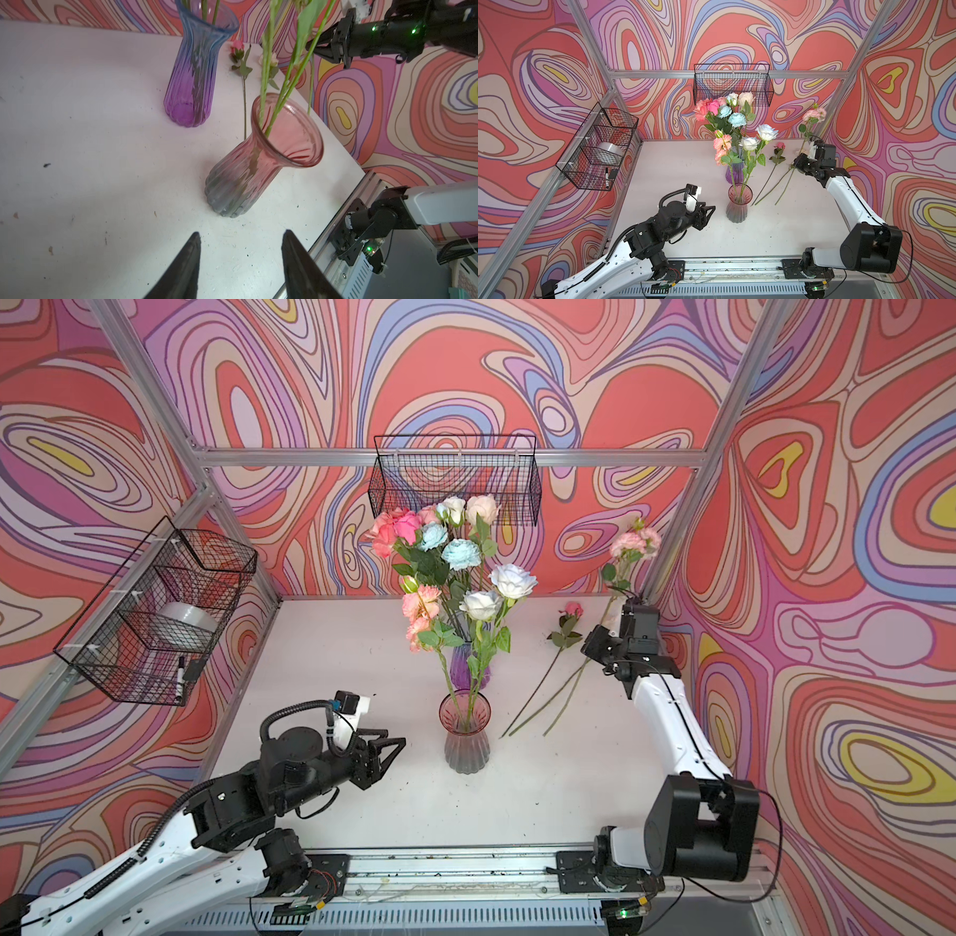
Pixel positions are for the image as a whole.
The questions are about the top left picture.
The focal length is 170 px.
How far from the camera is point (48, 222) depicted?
22.7 cm

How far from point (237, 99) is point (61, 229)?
1.478 feet

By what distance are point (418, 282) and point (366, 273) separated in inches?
7.58

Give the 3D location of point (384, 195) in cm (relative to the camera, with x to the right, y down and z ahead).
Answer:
(31.5, 10.0, 36.6)

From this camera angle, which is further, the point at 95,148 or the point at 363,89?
the point at 363,89

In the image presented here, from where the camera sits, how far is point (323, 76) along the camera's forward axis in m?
0.697

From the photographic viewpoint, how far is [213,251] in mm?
289

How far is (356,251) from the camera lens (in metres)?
0.395

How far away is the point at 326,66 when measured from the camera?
26.63 inches

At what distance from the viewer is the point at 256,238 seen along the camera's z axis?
32.9 centimetres

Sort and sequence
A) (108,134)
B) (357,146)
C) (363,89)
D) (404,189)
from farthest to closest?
1. (357,146)
2. (363,89)
3. (404,189)
4. (108,134)

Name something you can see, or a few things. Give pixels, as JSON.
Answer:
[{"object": "pink glass vase", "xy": [258, 166]}]

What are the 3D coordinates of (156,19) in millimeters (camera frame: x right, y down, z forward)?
(-272, -384, 536)

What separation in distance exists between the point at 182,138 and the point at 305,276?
13.94 inches

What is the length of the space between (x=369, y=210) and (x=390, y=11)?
0.380 meters

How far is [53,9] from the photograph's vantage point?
0.402 meters

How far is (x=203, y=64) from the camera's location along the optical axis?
11.52 inches

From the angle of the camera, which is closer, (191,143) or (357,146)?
(191,143)
